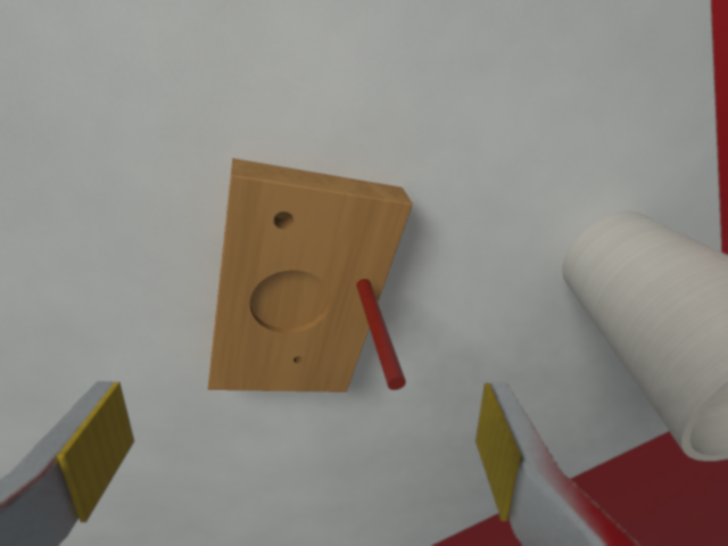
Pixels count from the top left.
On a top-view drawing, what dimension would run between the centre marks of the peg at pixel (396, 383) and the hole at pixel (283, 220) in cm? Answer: 4
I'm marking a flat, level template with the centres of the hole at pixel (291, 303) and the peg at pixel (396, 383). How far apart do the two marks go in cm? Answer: 3
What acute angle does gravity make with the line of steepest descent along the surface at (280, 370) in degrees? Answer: 90
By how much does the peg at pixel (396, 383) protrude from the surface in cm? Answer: 5
